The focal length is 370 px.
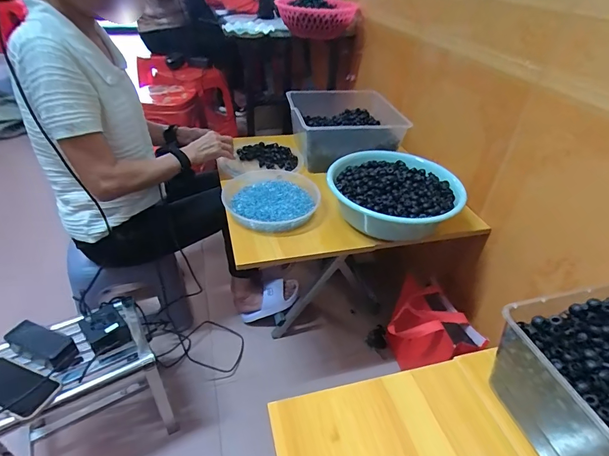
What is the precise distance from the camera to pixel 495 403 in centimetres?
53.2

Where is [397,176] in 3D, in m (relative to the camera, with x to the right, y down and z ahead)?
(0.200, -0.110, 0.787)

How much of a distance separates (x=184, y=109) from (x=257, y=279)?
62.4 centimetres

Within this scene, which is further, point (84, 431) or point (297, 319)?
point (297, 319)

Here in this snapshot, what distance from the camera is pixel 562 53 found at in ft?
1.93

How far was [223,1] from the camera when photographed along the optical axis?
1051mm

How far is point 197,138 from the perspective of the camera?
84.5cm

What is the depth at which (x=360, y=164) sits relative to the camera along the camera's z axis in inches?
33.90

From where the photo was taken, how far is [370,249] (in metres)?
0.77

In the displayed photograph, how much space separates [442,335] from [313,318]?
434 millimetres

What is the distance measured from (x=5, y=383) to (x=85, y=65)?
1.821 feet

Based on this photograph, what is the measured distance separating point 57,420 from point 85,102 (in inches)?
26.77

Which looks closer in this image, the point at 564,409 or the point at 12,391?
the point at 564,409

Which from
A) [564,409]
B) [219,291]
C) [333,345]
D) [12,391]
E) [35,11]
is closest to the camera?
[564,409]

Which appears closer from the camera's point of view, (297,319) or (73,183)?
(73,183)

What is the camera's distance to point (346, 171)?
2.740 ft

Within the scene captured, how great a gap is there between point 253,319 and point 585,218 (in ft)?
2.82

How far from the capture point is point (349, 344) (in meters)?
1.13

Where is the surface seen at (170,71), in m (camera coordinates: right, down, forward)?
(-0.458, -0.535, 1.252)

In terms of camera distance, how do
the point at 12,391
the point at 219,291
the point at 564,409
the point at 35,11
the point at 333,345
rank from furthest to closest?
the point at 219,291, the point at 333,345, the point at 12,391, the point at 35,11, the point at 564,409

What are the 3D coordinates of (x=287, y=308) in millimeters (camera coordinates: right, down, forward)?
(-49, 236, 1077)

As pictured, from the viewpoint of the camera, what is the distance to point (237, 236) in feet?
2.60

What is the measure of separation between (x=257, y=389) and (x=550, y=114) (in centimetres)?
92.3
